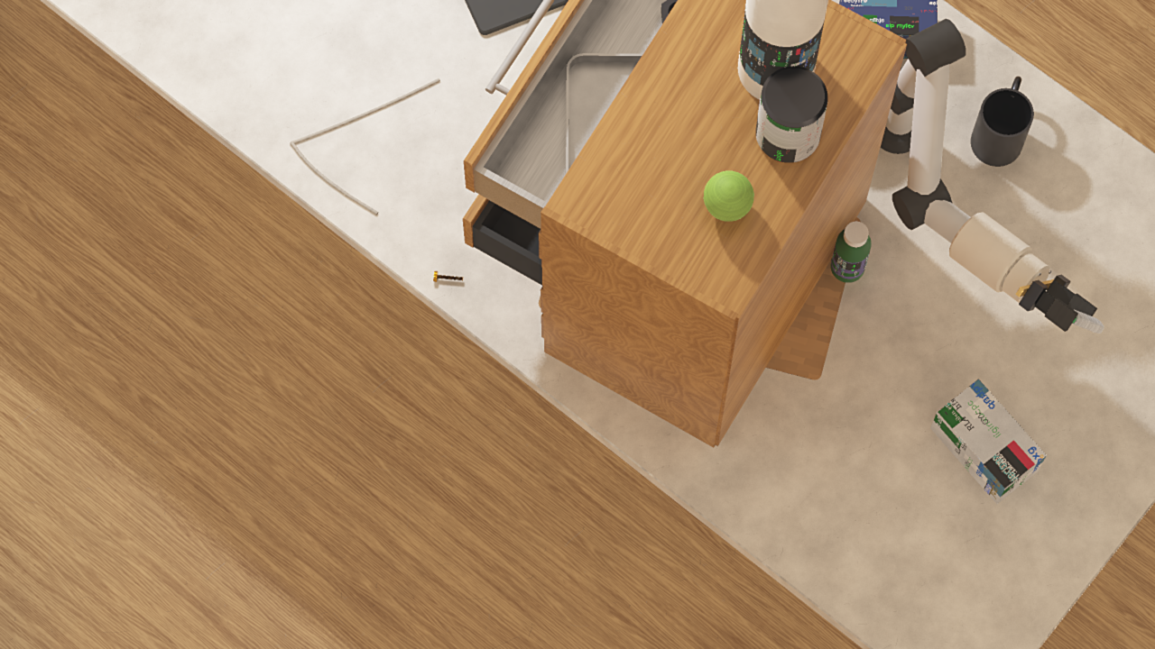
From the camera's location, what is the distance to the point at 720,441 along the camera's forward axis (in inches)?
147.08

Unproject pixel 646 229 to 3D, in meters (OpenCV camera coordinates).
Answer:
(0.078, -0.107, 3.308)

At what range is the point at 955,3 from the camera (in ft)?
15.331

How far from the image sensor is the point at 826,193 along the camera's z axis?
3419 millimetres

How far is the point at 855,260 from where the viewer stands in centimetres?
373.2

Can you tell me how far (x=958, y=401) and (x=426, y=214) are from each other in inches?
28.90

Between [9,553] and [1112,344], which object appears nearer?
[1112,344]

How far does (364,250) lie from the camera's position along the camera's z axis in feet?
12.556

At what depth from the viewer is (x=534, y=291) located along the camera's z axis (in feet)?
12.491

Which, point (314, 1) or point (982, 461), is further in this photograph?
point (314, 1)

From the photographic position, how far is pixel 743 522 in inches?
145.92

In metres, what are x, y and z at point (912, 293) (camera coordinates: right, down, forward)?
(0.434, -0.040, 3.808)

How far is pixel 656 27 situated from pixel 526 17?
465mm

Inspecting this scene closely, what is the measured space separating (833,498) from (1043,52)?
47.47 inches

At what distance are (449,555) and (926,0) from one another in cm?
113.0

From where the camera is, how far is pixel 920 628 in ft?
12.014

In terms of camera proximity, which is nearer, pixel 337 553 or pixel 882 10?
pixel 882 10
